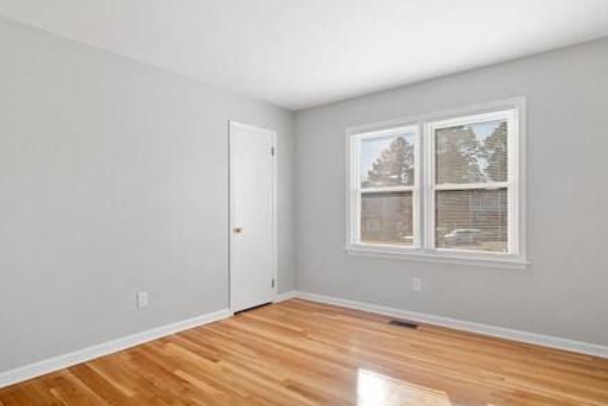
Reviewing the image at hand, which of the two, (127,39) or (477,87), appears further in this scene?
(477,87)

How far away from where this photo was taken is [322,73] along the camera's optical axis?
3.50 m

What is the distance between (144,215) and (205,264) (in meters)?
0.84

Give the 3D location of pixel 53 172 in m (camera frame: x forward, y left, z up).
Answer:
(2.65, 1.87, 0.23)

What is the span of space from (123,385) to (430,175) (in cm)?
322

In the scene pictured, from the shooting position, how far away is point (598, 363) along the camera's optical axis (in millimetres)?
2688

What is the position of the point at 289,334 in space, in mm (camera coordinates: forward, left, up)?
(3363, 141, -1237)

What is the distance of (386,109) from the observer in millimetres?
4032

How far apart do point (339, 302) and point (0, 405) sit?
3173 mm

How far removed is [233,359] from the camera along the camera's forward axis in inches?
110

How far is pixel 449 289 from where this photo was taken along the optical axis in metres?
3.55

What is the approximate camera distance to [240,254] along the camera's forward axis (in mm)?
4072

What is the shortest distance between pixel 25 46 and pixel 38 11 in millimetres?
296

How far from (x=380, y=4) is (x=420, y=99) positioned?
5.28ft

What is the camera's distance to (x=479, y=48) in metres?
2.98

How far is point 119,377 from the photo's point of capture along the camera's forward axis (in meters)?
2.51

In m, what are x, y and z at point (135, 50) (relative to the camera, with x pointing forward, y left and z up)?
(2.99, 1.41, 1.27)

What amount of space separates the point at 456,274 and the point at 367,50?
2.24 metres

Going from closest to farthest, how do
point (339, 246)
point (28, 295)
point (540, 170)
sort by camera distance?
point (28, 295) < point (540, 170) < point (339, 246)

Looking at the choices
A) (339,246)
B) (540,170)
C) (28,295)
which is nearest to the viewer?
(28,295)

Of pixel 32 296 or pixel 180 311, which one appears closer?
pixel 32 296

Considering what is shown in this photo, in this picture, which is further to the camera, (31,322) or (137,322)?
(137,322)

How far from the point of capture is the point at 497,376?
2513mm
